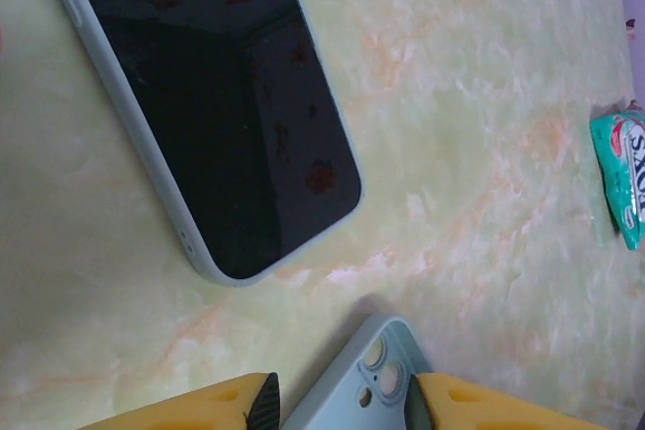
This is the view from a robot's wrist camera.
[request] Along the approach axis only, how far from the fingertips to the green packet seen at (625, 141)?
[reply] About 34.4 cm
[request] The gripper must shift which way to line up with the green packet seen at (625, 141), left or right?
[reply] Right
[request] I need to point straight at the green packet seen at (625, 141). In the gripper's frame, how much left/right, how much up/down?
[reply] Right 26.8 cm, then down 5.7 cm
